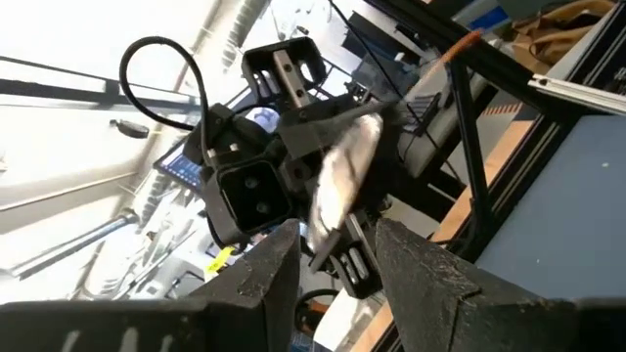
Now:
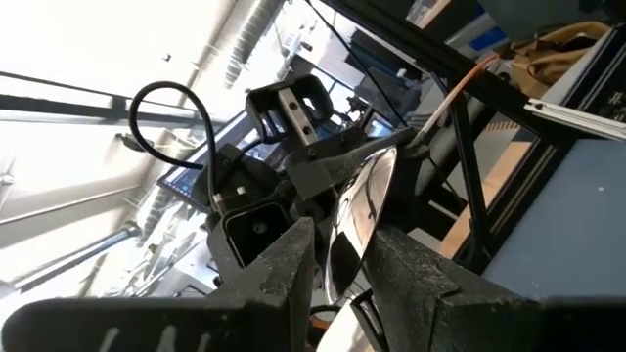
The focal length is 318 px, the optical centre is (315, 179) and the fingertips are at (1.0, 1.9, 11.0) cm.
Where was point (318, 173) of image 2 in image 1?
[308, 134]
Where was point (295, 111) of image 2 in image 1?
[289, 74]
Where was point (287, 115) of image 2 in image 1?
[281, 77]
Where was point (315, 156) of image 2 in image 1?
[306, 119]
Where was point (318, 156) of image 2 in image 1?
[309, 119]
